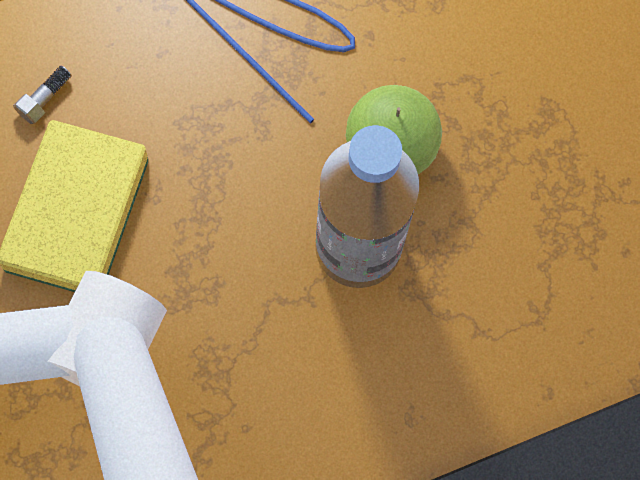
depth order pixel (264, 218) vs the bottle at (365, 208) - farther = pixel (264, 218)
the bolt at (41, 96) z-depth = 90 cm
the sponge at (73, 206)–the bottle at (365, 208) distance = 23 cm
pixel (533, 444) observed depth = 83 cm
